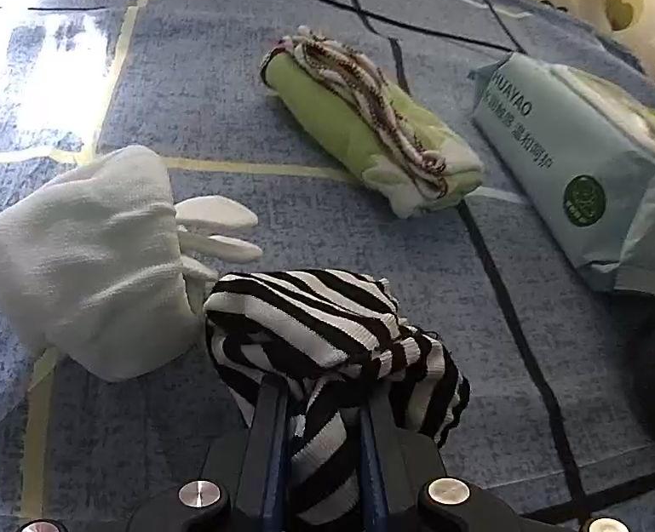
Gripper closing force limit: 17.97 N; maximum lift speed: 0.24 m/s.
Operator: Estimate the depth separation of point (410, 345) relative to point (295, 476). Answer in meters. Answer in a sentence.
Robot: In this image, point (410, 345) is behind point (295, 476) by roughly 0.021 meters.
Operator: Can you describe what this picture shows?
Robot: A black gripper is holding a black-and-white striped cloth above a blue-grey patterned fabric, with a white glove-like item, a rolled green cloth and a pale green HUAYAO packet lying around it.
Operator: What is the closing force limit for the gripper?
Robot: The gripper closing force limit is 17.97 N.
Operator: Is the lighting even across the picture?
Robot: No, there is a bright, washed-out glare in the upper left corner.
Operator: What's the camera depth reading for the rolled green towel seen at (371, 127)? Answer in meters. Answer in a sentence.
Robot: Judging by eye, the rolled green towel seen at (371, 127) is 0.217 meters from the camera.
Operator: is the black-and-white striped cloth seen at (320, 335) further away than 0.05 meters from cam
Answer yes or no.
Robot: yes
